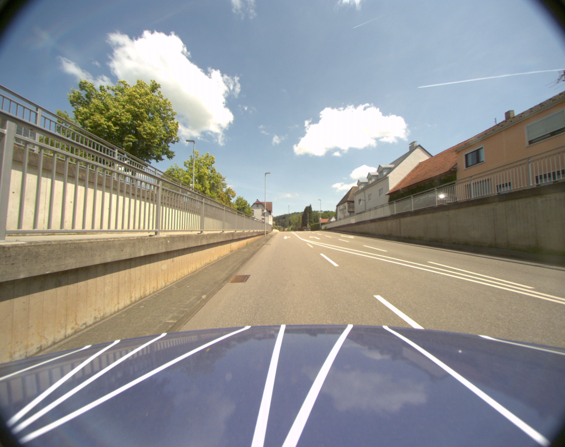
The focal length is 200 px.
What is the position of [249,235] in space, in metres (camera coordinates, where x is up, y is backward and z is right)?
(-0.73, -15.01, -2.58)

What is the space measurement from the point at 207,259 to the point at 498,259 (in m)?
11.5

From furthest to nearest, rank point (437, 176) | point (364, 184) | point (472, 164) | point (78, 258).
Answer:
point (364, 184)
point (437, 176)
point (472, 164)
point (78, 258)

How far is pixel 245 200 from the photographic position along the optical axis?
50896mm

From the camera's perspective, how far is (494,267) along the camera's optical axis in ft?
22.1

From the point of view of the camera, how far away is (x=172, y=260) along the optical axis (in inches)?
191

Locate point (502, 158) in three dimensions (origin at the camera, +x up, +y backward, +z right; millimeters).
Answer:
(5184, -15357, 16972)

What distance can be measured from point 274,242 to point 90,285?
53.9 feet

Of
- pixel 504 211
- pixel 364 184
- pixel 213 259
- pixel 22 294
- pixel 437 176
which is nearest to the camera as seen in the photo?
pixel 22 294

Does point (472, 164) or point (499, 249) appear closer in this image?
point (499, 249)

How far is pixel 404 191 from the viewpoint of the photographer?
2729 centimetres

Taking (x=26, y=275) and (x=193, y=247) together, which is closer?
(x=26, y=275)

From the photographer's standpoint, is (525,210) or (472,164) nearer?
(525,210)

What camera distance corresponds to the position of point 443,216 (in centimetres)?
1226

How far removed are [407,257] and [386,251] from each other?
2.38 metres

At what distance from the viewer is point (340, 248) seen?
1329 centimetres

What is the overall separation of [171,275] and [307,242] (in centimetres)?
1438

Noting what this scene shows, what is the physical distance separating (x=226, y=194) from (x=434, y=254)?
32.9 m

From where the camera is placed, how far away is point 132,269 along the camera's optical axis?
3586 mm

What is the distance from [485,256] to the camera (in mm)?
8647

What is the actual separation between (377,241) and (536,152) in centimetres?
1157

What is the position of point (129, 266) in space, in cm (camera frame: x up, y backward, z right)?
(-69, -339, -263)

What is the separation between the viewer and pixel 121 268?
126 inches
